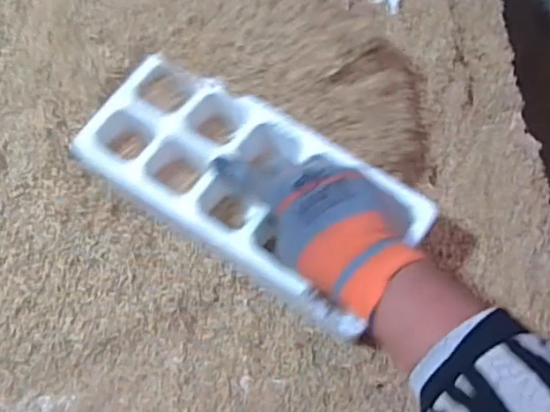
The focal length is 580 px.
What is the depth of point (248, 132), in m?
0.479
